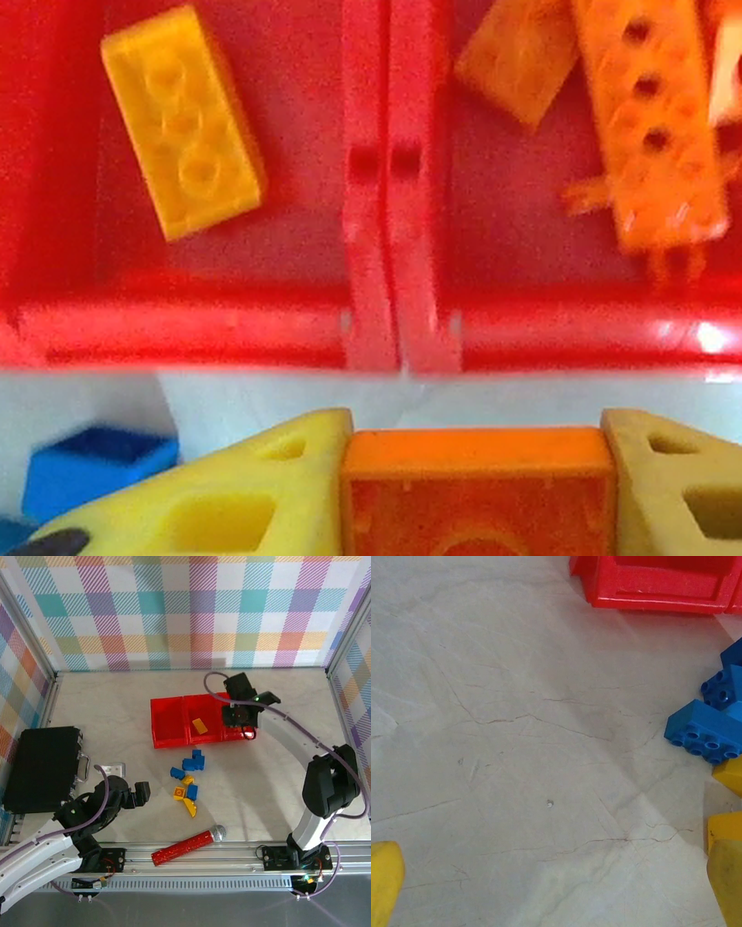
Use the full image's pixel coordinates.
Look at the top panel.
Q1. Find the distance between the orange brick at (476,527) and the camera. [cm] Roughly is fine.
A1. The distance between the lens and the orange brick at (476,527) is 8 centimetres.

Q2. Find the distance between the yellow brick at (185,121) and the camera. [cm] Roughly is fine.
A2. The distance between the lens and the yellow brick at (185,121) is 22 centimetres.

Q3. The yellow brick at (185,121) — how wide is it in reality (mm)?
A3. The real width of the yellow brick at (185,121) is roughly 35 millimetres.

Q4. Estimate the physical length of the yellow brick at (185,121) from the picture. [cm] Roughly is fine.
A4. Based on the photo, the length of the yellow brick at (185,121) is estimated at 7 centimetres.

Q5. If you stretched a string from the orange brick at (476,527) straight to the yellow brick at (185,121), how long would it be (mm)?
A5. Taking depth into account, the orange brick at (476,527) and the yellow brick at (185,121) are 180 millimetres apart.

